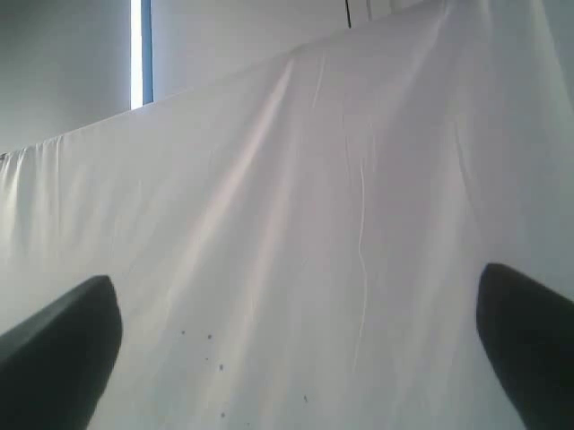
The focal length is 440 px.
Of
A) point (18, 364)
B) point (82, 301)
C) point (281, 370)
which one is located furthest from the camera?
point (281, 370)

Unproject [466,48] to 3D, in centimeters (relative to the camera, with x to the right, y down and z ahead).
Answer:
(18.9, -15.2, 46.6)

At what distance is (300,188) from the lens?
0.484m

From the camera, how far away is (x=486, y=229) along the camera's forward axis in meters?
0.398

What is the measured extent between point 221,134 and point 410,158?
0.781 ft

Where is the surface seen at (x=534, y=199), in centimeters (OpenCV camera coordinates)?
(21.9, 0.5, 39.4)

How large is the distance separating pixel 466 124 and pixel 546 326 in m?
0.382

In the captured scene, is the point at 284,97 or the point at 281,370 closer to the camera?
the point at 281,370

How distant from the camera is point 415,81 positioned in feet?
1.561

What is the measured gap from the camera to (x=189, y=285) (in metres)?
0.499

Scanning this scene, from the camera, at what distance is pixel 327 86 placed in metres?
0.519

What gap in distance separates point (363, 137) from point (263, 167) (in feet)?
0.394

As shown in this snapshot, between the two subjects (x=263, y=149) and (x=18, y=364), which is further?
(x=263, y=149)

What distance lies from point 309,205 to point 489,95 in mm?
209

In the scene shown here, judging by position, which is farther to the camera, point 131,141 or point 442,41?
point 131,141

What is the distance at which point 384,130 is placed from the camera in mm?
471

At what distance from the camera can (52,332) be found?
0.298ft

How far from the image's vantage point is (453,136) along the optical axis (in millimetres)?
439

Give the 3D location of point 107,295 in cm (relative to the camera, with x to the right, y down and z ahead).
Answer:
(-4.6, 2.6, 11.4)

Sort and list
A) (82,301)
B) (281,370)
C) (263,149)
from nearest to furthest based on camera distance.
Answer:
(82,301) → (281,370) → (263,149)

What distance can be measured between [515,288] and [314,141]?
1.335 ft

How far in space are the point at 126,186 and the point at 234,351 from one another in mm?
275

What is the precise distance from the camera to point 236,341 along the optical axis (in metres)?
0.450
